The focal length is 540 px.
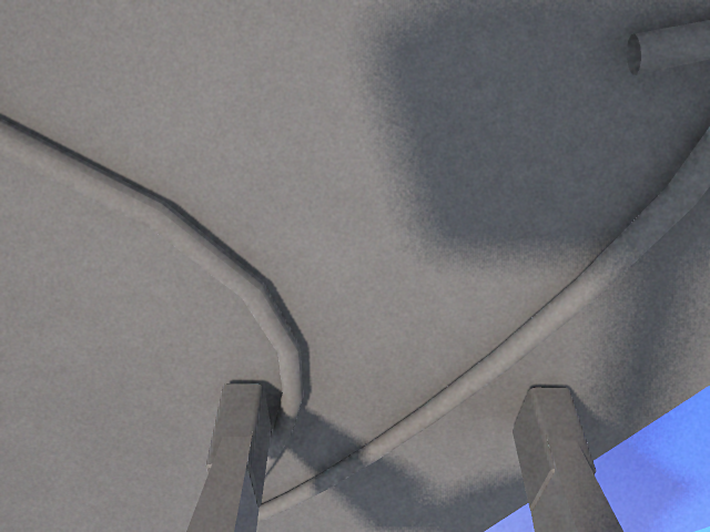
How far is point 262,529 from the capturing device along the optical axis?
196 mm

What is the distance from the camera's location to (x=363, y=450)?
0.144m

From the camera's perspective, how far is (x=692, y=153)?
0.252ft

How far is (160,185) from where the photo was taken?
8.5cm

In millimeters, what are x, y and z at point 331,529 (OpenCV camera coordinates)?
(-9, 95, 195)

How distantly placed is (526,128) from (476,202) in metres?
0.014

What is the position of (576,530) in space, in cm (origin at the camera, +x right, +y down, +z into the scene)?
(4.0, 4.8, 9.8)

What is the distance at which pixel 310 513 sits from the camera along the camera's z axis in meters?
0.184

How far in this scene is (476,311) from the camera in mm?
106

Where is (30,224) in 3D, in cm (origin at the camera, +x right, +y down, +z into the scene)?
(-5.4, -0.7, 9.1)

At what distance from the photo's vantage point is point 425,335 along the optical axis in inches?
4.39

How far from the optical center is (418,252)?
3.72 inches

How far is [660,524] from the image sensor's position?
0.189 metres

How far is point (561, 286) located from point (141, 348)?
0.284ft
